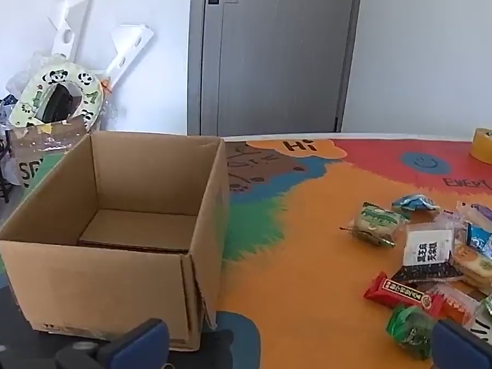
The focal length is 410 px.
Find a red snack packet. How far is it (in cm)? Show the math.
Position in the image: (388, 293)
Edges: (371, 283), (440, 311)
Span in the image = √((440 - 371)² + (311 - 283)²) = 74 px
True span ≈ 7.0 cm
Depth = focal length · true span / span in the image = 410 · 7.0 / 74 = 38.8 cm
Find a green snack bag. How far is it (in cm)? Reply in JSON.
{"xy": [410, 327], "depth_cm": 30.2}
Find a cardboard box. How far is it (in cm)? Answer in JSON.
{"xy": [129, 263], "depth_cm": 24.0}
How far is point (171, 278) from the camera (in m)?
0.247
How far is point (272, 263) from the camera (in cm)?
40.5
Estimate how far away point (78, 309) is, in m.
0.260
